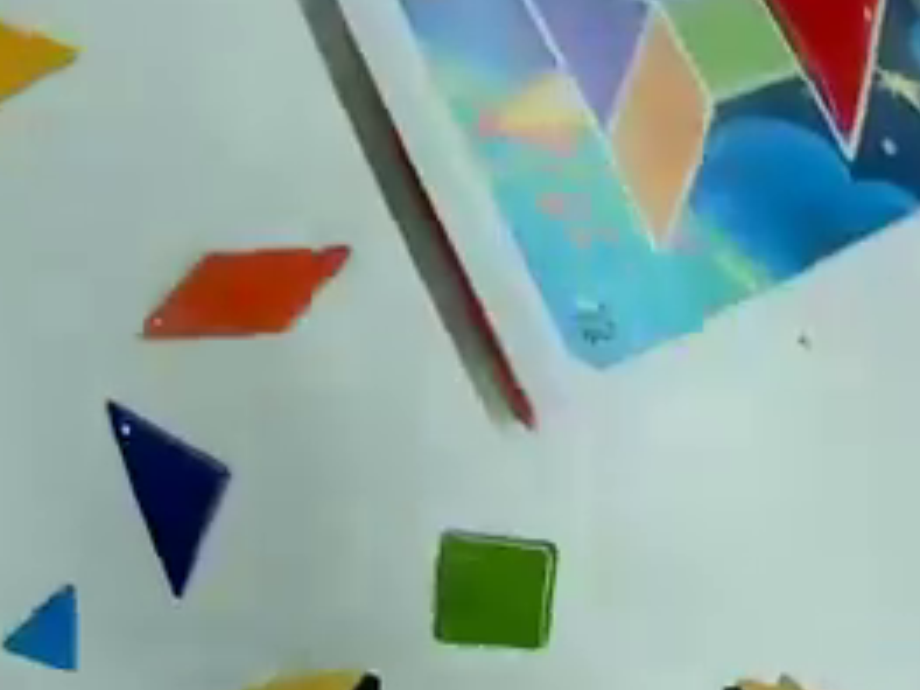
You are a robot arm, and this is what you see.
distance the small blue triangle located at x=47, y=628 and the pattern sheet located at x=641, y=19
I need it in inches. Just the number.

9.7

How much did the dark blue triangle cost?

Can't tell from the photo.

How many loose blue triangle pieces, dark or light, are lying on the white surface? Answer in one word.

Two

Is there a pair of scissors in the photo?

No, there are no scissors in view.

